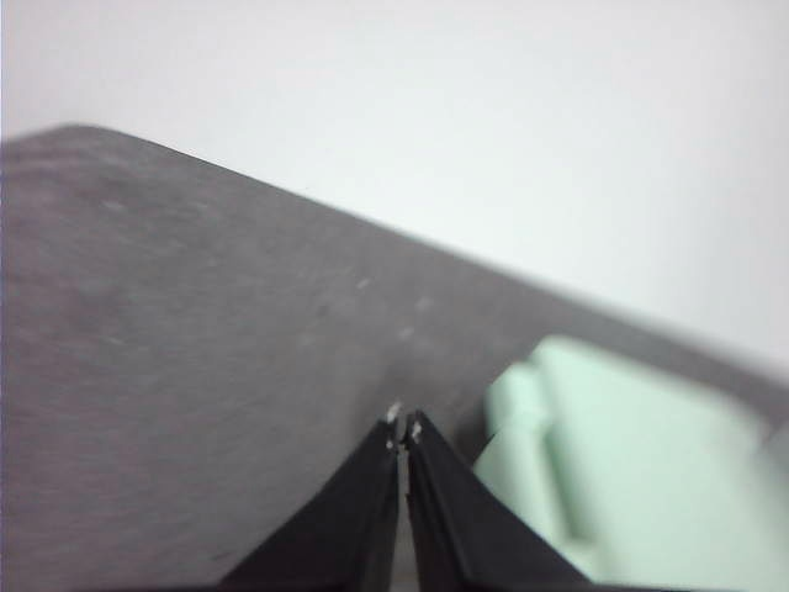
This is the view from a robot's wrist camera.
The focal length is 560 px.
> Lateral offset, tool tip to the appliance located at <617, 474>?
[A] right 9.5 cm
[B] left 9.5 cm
A
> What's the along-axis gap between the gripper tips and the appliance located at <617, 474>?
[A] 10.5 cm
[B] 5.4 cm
A
